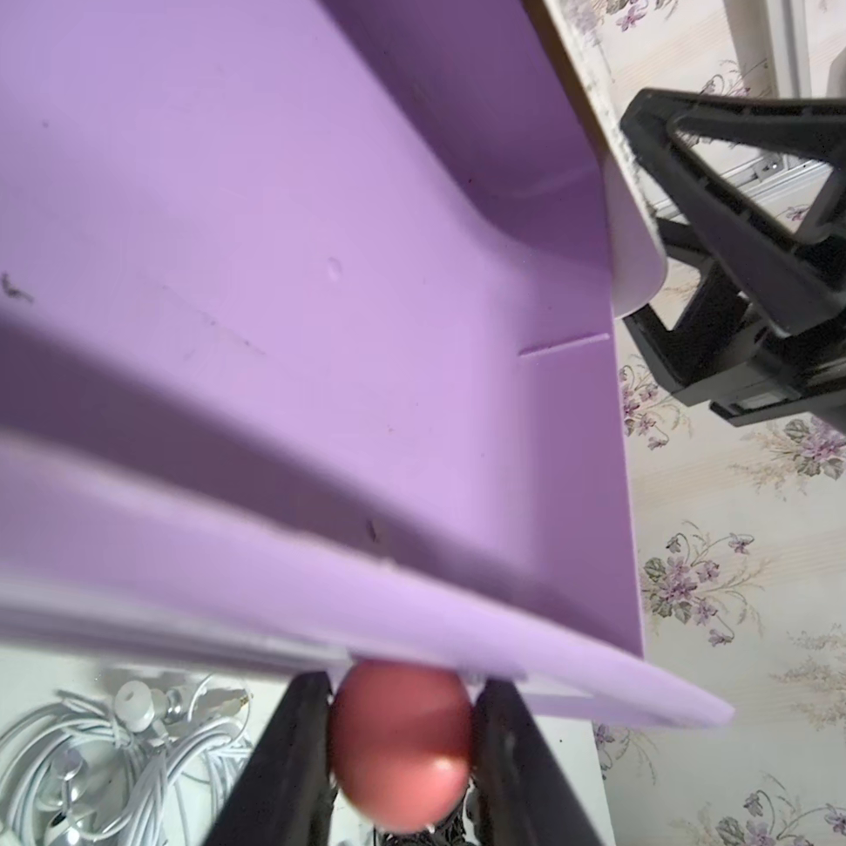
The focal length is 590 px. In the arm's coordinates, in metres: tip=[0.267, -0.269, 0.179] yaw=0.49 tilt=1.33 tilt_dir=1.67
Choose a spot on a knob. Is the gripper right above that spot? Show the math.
Knob: pixel (396, 755)
Where the gripper would land: (404, 699)
Offset right in the picture ≈ -0.006 m
Offset up in the picture ≈ -0.008 m
Picture right, in the arm's axes = (cos(yaw), sin(yaw)) = (cos(0.49), sin(0.49)) = (0.882, 0.471)
Picture up, in the arm's axes = (-sin(yaw), cos(yaw)) = (-0.471, 0.882)
Move = offset right × picture right + offset up × picture up = -0.006 × (0.882, 0.471) + (-0.008) × (-0.471, 0.882) = (-0.002, -0.010) m
Goal = tip + move = (0.267, -0.269) + (-0.002, -0.010) = (0.265, -0.279) m
Length of the move = √((-0.002)² + (-0.010)²) = 0.010 m
Lined up (within 0.02 m)? 0.010 < 0.02, so yes
